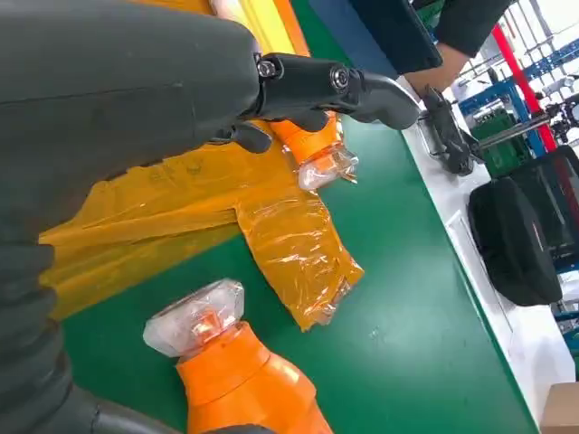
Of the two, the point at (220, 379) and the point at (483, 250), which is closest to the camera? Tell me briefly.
the point at (220, 379)

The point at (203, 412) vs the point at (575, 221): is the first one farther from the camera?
no

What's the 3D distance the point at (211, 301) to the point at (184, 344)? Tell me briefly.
My estimate is 2.7 centimeters.

